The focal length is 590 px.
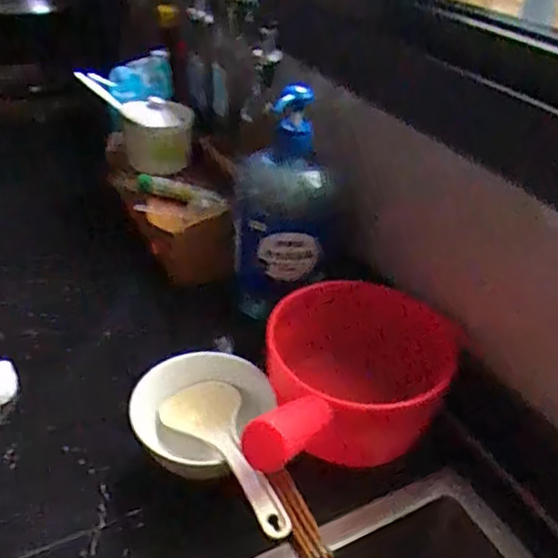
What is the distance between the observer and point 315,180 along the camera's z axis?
2.128ft

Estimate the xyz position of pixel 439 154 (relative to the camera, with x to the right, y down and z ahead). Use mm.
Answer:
(174, -134, 635)

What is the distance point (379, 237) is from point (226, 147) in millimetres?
267

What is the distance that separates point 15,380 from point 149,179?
1.126ft

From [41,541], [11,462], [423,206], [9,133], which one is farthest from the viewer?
[9,133]

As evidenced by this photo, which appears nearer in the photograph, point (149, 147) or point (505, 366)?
point (505, 366)

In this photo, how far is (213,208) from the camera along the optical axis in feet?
2.421

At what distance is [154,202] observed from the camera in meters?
0.786

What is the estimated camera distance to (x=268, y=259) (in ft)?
2.202

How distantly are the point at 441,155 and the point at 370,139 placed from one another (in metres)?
0.081

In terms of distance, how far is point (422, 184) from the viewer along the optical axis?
651 mm

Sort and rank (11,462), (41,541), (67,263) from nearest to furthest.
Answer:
(41,541) < (11,462) < (67,263)

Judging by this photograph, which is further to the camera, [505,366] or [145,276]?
[145,276]

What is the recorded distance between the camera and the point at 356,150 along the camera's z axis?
631mm

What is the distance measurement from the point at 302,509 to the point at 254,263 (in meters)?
0.303

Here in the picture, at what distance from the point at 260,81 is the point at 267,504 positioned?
498 millimetres

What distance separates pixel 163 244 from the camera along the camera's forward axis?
81.6 cm

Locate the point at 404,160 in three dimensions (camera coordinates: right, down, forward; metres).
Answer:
(0.135, -0.128, 0.635)

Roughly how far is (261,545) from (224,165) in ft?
1.671

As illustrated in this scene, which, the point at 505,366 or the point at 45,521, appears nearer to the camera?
the point at 45,521

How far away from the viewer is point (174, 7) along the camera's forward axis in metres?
1.025

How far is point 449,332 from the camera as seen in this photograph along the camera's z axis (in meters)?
0.656

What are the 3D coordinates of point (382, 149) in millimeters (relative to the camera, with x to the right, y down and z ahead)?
(111, -138, 629)
